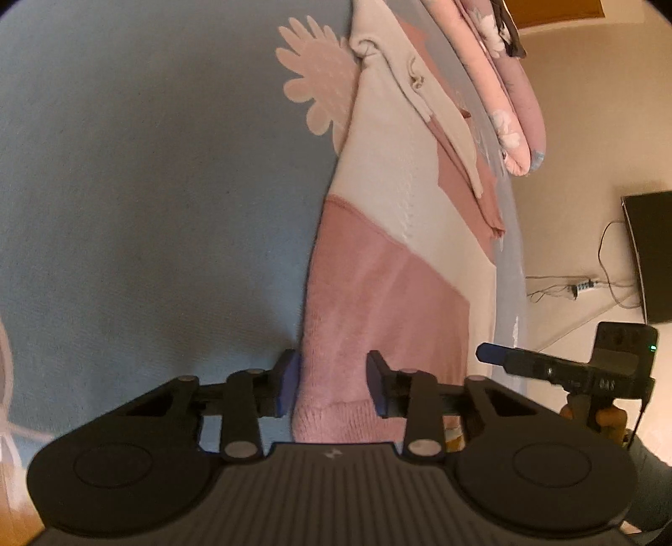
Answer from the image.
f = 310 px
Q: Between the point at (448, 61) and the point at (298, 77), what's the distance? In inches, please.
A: 24.8 in.
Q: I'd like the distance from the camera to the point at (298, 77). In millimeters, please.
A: 167 mm.
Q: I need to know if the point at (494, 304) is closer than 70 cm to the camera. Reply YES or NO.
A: YES.
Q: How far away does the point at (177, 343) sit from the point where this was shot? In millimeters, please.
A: 108 mm.
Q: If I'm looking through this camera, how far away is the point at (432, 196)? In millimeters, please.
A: 300 mm.
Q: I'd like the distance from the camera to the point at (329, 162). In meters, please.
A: 0.184 m.
